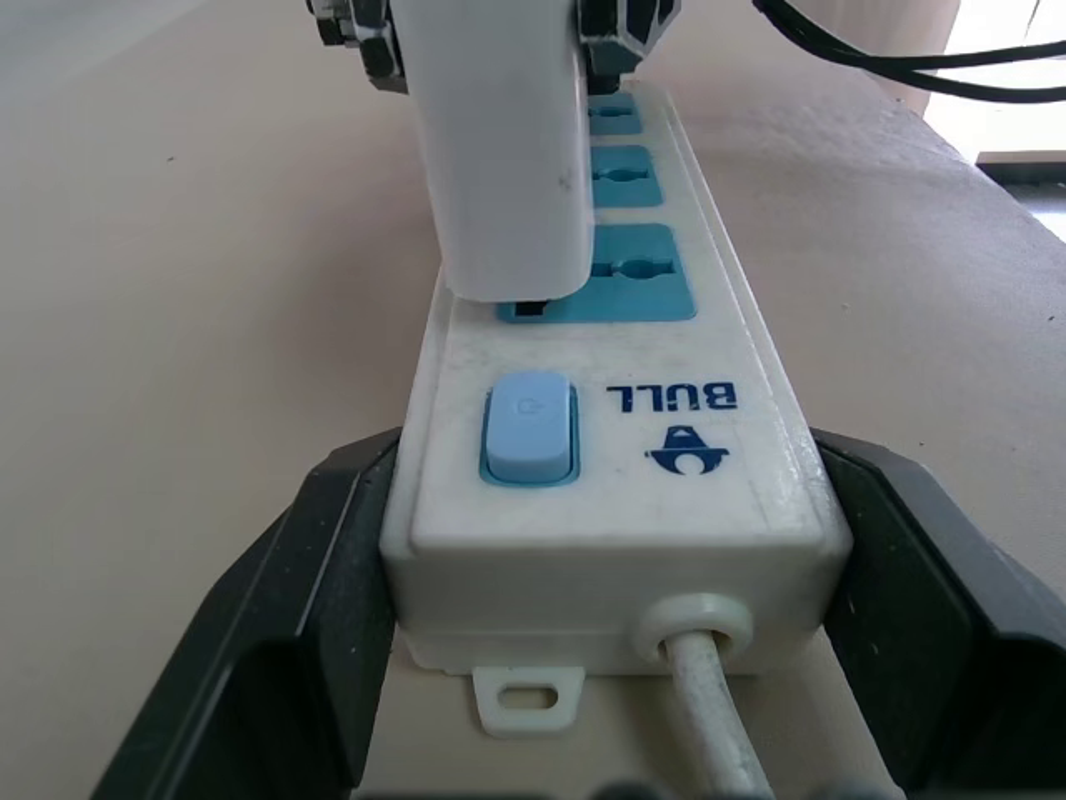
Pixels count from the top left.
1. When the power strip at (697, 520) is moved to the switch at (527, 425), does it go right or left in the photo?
Left
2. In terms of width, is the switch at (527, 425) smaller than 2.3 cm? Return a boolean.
True
